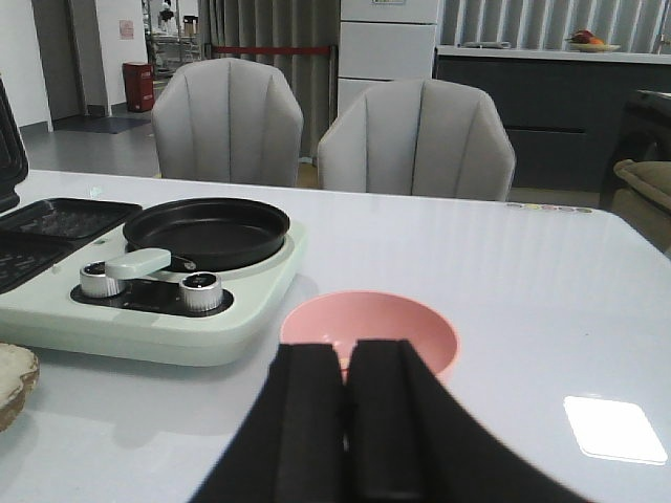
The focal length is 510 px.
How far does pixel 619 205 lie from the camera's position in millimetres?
1563

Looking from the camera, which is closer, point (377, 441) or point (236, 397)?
point (377, 441)

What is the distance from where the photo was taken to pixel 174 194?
34.38 inches

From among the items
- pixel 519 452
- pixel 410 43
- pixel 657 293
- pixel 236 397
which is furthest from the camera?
pixel 410 43

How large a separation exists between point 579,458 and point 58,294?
1.337ft

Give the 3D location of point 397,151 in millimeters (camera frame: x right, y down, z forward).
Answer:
(169, -229, 1341)

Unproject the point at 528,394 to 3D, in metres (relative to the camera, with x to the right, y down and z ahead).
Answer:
(0.158, 0.125, 0.418)

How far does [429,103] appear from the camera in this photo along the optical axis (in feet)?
4.36

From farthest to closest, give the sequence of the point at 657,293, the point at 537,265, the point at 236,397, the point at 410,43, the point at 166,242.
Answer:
the point at 410,43
the point at 537,265
the point at 657,293
the point at 166,242
the point at 236,397

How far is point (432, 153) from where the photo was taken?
131.9cm

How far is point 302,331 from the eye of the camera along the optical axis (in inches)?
15.92

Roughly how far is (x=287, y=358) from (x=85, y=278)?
0.36 m

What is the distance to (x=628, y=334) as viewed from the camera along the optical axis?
1.669ft

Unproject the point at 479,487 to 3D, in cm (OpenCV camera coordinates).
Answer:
(1.9, 3.2, 6.8)

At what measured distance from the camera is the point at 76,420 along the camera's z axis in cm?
37.1

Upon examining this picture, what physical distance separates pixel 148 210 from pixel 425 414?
0.52 m

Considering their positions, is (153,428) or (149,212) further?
(149,212)

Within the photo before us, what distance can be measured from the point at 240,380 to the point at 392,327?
132 millimetres

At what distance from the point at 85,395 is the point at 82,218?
26.7 cm

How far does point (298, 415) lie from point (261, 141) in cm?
175.1

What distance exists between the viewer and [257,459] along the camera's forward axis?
0.247 ft

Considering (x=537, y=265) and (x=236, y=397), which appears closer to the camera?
(x=236, y=397)

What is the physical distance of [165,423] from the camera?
0.37 metres
